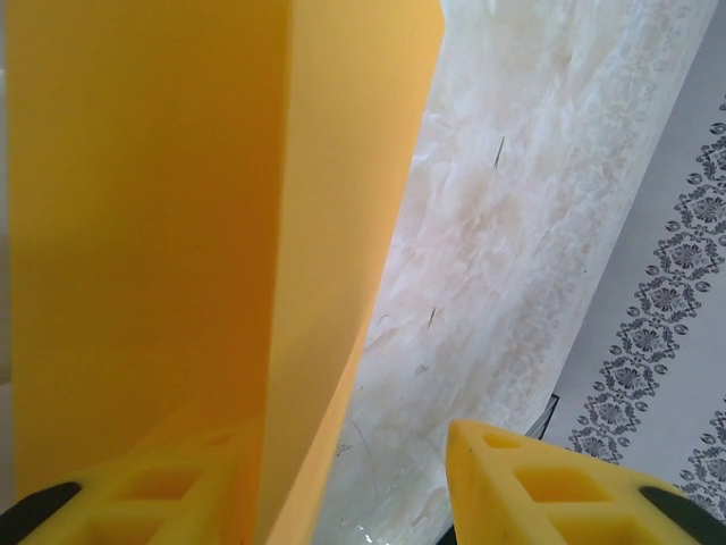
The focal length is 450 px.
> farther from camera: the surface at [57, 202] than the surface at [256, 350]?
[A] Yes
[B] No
B
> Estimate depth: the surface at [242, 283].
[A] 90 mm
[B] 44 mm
A
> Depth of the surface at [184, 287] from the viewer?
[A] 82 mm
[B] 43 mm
A
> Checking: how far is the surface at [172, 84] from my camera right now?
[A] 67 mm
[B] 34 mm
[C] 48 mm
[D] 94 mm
A
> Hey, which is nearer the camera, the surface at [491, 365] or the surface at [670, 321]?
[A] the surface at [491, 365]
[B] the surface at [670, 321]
A
